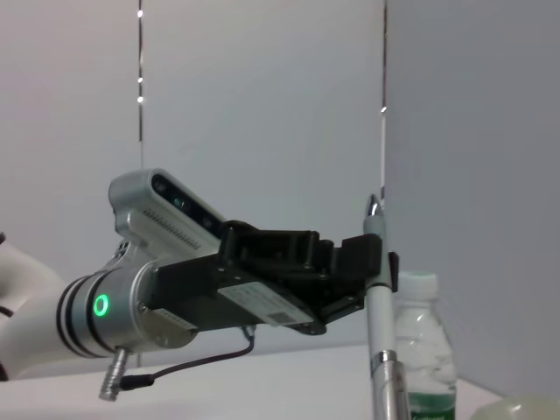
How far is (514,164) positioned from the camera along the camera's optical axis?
63.3cm

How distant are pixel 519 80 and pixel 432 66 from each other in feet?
0.555

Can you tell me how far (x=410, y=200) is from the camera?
0.826 metres

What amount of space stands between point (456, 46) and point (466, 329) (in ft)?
1.252

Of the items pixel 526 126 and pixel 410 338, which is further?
pixel 526 126

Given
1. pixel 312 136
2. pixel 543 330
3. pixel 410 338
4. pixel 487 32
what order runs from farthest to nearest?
pixel 312 136
pixel 487 32
pixel 543 330
pixel 410 338

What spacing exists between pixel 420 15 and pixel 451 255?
0.362m

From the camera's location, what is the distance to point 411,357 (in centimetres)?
39.2

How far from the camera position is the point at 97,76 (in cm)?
75.2

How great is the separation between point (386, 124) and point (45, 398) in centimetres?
63.7

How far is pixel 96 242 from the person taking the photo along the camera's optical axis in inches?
29.81

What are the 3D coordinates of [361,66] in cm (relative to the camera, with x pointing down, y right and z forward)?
(-24.0, 12.5, 87.9)

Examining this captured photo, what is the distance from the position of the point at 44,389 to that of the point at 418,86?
666 mm

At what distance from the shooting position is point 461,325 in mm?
721

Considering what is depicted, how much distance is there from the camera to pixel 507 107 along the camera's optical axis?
64.4cm

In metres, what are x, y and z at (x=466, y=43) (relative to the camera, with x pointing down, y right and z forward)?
(-0.222, 0.239, 0.707)

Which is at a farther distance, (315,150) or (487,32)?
(315,150)

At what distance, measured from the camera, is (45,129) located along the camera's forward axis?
732mm

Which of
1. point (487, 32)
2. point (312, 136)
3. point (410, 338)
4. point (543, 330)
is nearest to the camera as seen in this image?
point (410, 338)

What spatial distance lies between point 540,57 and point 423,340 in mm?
383

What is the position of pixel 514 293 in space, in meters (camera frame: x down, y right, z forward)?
(0.098, 0.271, 0.636)

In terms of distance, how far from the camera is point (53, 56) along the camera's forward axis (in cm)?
73.3

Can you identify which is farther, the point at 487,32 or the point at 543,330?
the point at 487,32
